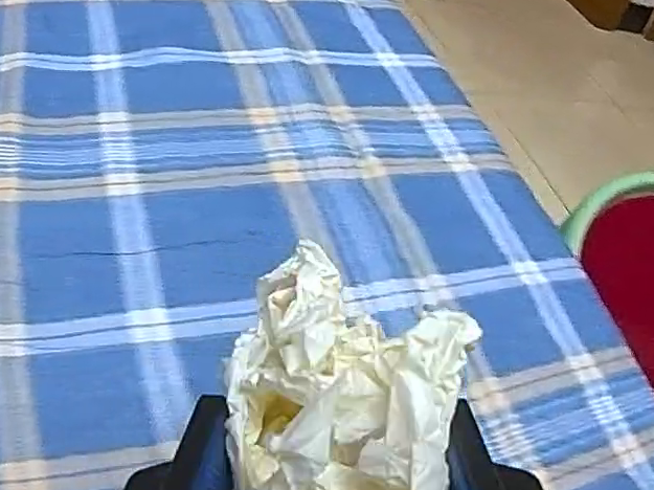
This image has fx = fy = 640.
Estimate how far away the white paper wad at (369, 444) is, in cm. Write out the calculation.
Actual span ≈ 3.9 cm
Edge pixels: (227, 390), (447, 474)
Apparent span = sqrt((447 - 227)^2 + (474 - 390)^2) = 235 px
Distance from the camera = focal length * actual span / apparent span = 640 * 3.9 / 235 = 10.6 cm
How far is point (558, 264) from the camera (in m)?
0.271
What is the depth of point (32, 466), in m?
0.158
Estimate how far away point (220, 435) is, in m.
0.103
